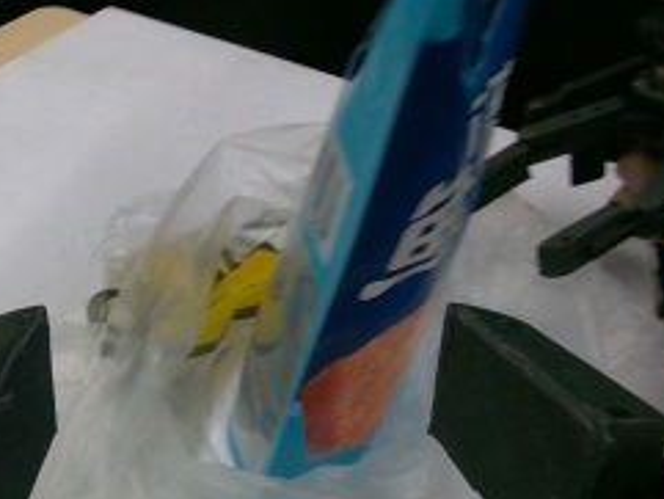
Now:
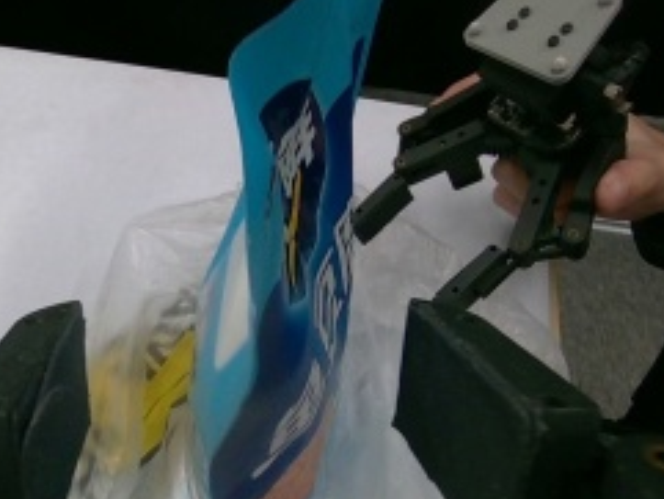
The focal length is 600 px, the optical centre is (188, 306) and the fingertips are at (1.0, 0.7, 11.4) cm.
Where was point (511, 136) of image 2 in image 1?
[655, 109]
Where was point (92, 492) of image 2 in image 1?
[138, 354]
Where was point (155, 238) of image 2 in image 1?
[250, 156]
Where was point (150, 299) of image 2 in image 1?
[234, 202]
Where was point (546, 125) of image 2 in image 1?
out of view
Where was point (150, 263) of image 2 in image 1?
[239, 176]
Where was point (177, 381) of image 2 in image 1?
[247, 287]
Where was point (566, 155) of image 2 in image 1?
out of view
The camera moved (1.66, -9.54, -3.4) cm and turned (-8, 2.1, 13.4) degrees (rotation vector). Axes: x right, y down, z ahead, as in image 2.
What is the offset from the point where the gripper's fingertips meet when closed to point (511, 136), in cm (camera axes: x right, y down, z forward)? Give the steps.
Match in image 1: (655, 109)
Lens distortion: small
Without the rotation = (655, 109) rotated by (8, -2.1, -13.4) degrees = (582, -89)
Shift in y = -89 − 136 = -225 px
Pixels from centre = -89 − 306 = -395 px
Depth = (focal length × move down − pixels from centre × move ahead) / shift = (600 × (-9.54) − (-395) × (-3.4)) / (-225) = (-5724 − 1343) / (-225) = -7067 / (-225) = 31.4 cm
Right of the camera = (x − centre x) × depth / focal length = (511 − 188) × 31.4 / 600 = 16.9 cm
Down from the camera = (y − centre y) × depth / focal length = (136 − 306) × 31.4 / 600 = -8.9 cm
From the fingertips = (right, down, depth) − fingertips = (16.9, -8.9, 31.4) − (1.0, 0.7, 11.4) = (15.9, -9.6, 20.0) cm
Between the fingers? no
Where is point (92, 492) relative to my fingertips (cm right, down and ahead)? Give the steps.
Match in image 1: (138, 354)
Lens distortion: small
Without the rotation = (138, 354) rotated by (8, -2.1, -13.4) degrees = (119, 284)
Shift in y = 284 − 492 = -208 px
Pixels from centre = 284 − 306 = -22 px
Depth = (focal length × move down − pixels from centre × move ahead) / shift = (600 × (-9.54) − (-22) × (-3.4)) / (-208) = (-5724 − 74.8) / (-208) = -5798.8 / (-208) = 27.9 cm
Right of the camera = (x − centre x) × depth / focal length = (92 − 188) × 27.9 / 600 = -4.5 cm
Down from the camera = (y − centre y) × depth / focal length = (492 − 306) × 27.9 / 600 = 8.6 cm
From the fingertips = (right, down, depth) − fingertips = (-4.5, 8.6, 27.9) − (1.0, 0.7, 11.4) = (-5.5, 7.9, 16.5) cm
Between the fingers? no
